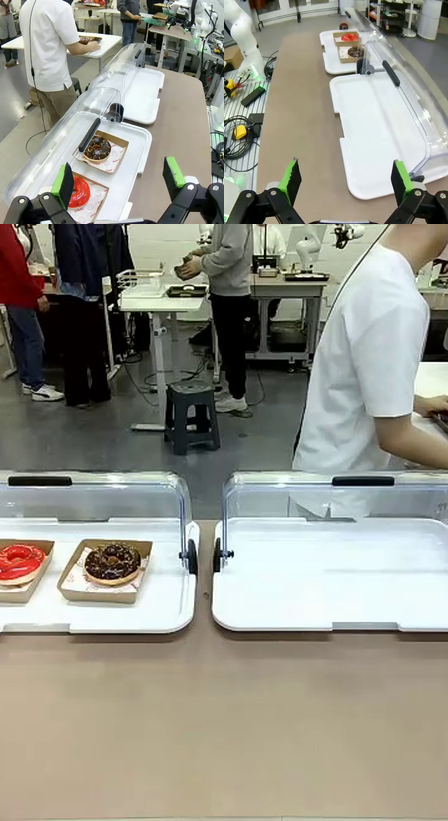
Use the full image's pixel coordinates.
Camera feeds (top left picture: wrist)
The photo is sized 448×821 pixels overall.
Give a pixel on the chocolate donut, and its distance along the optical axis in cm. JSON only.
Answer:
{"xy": [98, 147], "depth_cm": 52.5}

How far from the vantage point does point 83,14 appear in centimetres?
345.9

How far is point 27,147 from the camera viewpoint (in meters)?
1.426

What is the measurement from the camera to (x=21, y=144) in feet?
4.758

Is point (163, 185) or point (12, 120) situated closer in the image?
point (163, 185)

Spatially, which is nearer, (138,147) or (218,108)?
(138,147)

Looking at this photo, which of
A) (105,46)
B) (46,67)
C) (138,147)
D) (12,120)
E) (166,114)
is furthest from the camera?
(12,120)

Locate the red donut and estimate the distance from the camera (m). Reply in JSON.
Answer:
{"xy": [78, 191], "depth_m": 0.404}

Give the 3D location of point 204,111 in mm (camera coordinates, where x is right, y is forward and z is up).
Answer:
(454, 749, 2)

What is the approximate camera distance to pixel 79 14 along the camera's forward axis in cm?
347.9

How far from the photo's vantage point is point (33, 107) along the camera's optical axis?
1.884 meters

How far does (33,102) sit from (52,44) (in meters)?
1.263

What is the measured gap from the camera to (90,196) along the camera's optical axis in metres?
0.412

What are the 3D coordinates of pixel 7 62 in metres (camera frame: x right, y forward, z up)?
(-1.943, 2.642, 0.942)

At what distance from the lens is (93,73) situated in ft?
8.345

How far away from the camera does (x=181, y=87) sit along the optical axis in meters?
0.892

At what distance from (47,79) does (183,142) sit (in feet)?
2.503

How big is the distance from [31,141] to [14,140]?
189 mm
